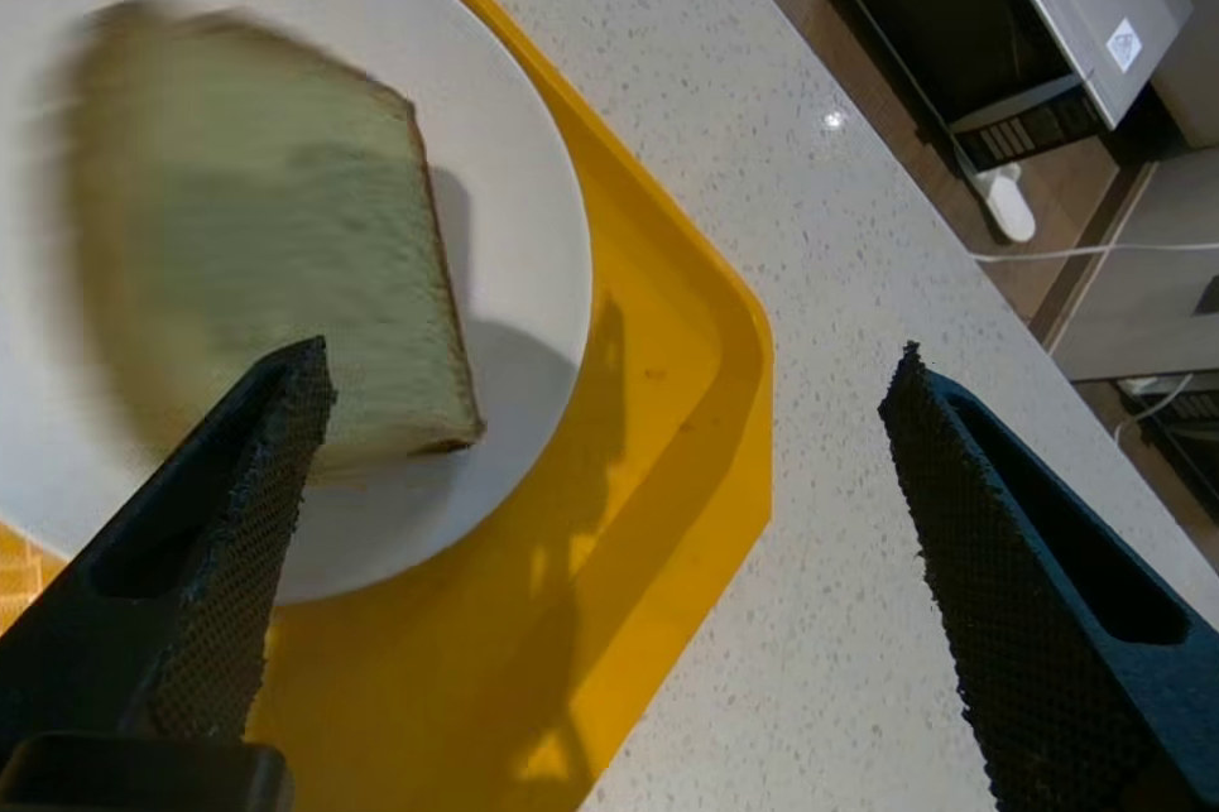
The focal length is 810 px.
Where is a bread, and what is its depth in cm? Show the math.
Position in the image: (250, 188)
Edges: (80, 272), (431, 198)
Apparent size = √((431 - 80)² + (272 - 198)²) = 359 px
Real size ≈ 9.5 cm
Depth = focal length × real size / apparent size = 810 × 9.5 / 359 = 21.4 cm
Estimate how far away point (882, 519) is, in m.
0.353
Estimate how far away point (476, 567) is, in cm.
27.4
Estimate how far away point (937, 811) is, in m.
0.361
